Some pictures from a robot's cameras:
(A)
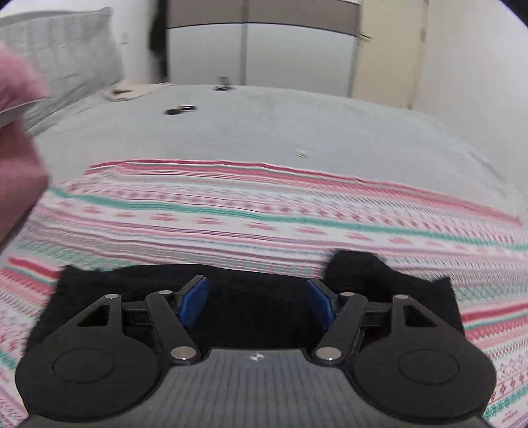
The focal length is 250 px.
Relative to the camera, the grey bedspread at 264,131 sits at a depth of 61.5 cm.
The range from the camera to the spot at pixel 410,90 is 180.1 cm.
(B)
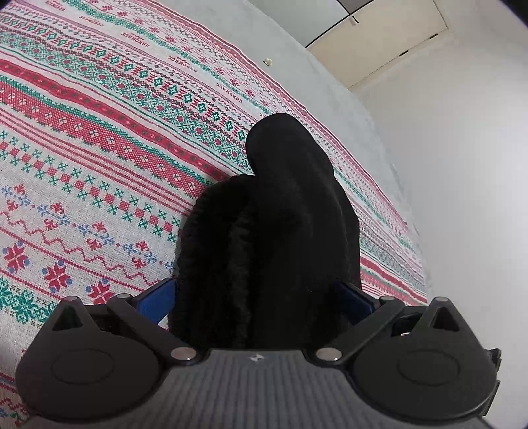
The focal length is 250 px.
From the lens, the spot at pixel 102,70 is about 15.8 cm away.
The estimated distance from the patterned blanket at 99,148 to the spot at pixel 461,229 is 165.6 cm.
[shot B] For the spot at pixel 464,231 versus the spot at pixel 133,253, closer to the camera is the spot at pixel 133,253.
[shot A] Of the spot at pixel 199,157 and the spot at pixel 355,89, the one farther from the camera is the spot at pixel 355,89.
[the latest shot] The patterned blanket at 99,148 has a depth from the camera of 13.9 cm.
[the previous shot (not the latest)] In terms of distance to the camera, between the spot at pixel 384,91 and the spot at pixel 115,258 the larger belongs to the spot at pixel 384,91.
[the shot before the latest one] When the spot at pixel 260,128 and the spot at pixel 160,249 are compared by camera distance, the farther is the spot at pixel 260,128.
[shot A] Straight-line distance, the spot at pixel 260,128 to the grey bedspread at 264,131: 2.9 cm.
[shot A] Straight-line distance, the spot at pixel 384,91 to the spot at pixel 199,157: 218.5 cm.
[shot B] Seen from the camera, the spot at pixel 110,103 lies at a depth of 15.6 cm.
